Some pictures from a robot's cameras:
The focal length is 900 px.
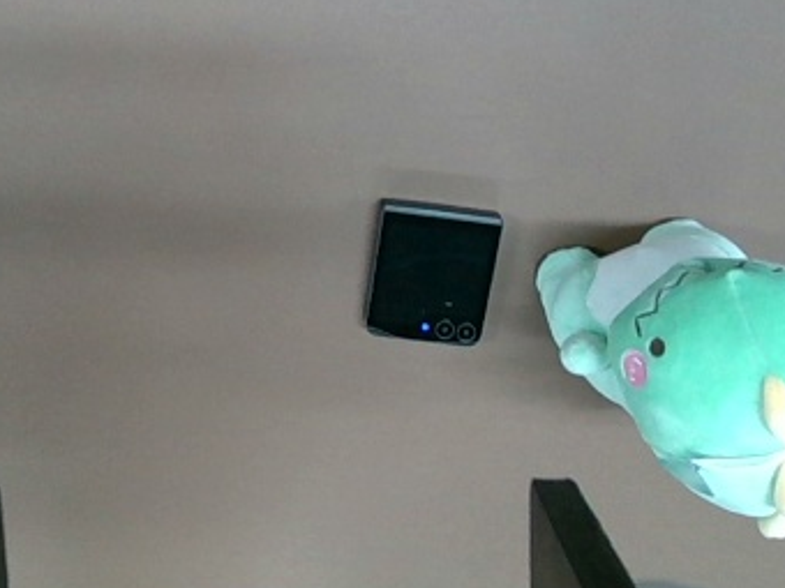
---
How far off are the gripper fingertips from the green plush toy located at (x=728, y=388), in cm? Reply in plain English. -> Distance from the fingertips to the green plush toy located at (x=728, y=388): 27.1 centimeters.
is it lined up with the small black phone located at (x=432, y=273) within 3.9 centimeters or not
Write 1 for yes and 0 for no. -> 0
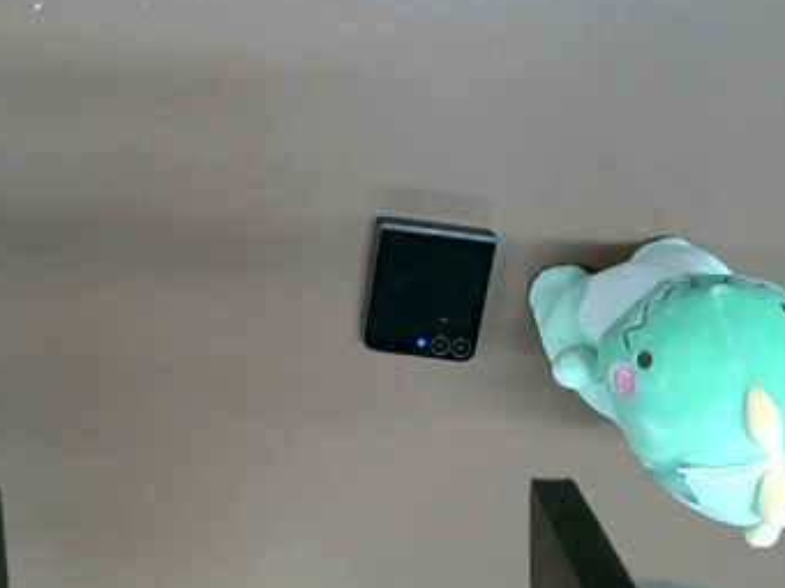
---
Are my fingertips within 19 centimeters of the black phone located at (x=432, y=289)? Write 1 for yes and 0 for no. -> 0
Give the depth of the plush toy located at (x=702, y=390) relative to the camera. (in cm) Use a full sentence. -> Judging by eye, the plush toy located at (x=702, y=390) is 38.2 centimeters from the camera.
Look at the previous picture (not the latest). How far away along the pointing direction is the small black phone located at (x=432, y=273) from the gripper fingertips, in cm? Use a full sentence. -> In the gripper's forward direction, the gap from the tips to the small black phone located at (x=432, y=273) measures 36.3 centimeters.
